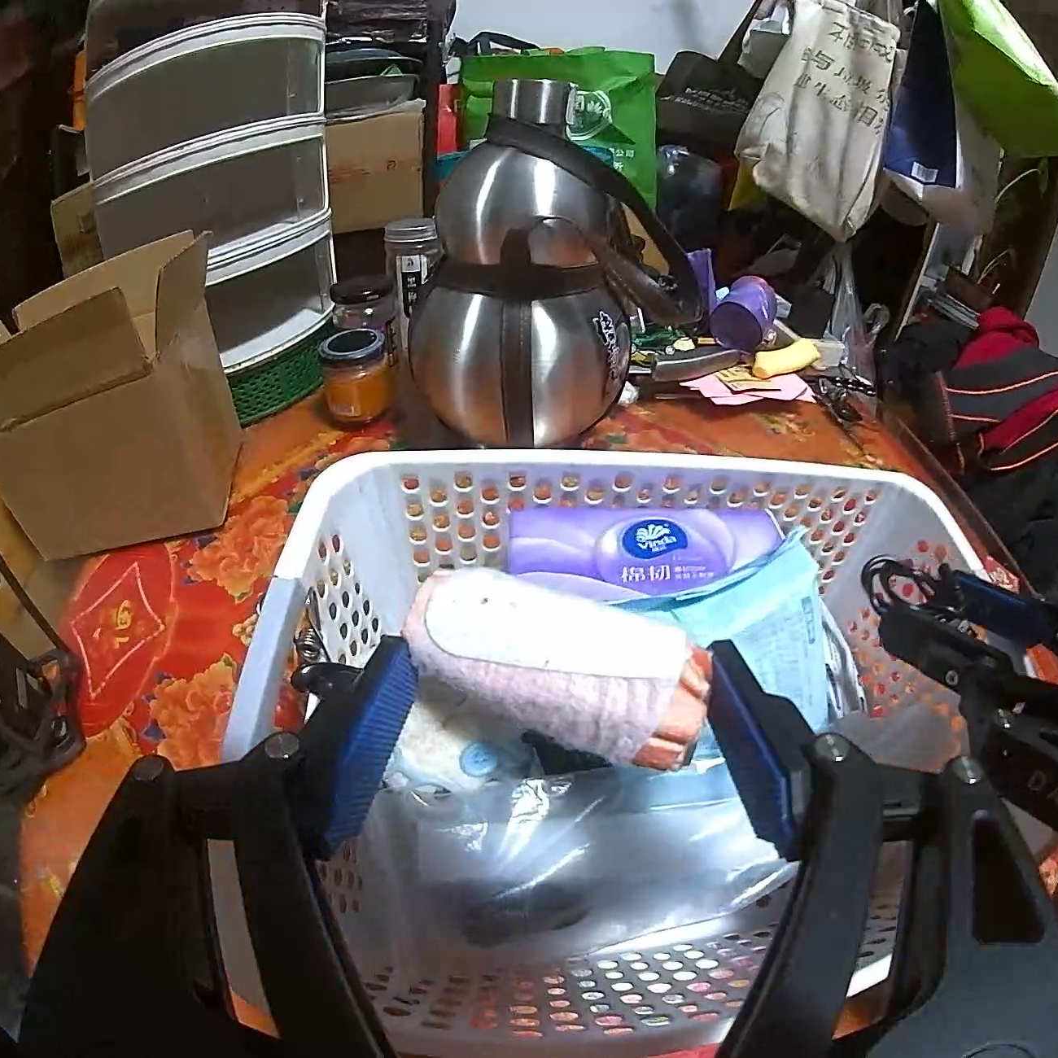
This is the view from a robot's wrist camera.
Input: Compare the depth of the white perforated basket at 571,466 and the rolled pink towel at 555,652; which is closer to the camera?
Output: the rolled pink towel
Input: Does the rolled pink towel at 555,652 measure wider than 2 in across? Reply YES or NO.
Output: NO
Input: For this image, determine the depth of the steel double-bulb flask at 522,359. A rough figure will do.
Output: 12 in
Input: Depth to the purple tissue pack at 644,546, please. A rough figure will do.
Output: 8 in
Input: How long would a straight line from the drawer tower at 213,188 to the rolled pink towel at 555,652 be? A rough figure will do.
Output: 17 in
